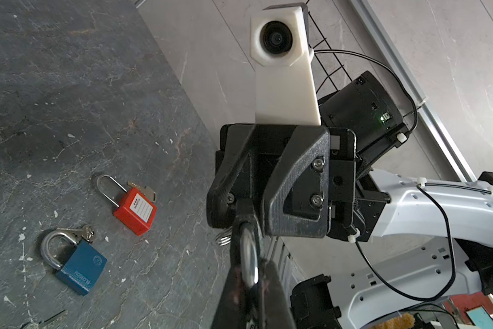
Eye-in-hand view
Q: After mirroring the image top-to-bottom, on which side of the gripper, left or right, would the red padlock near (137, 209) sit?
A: left
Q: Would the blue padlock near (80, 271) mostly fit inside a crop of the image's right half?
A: no
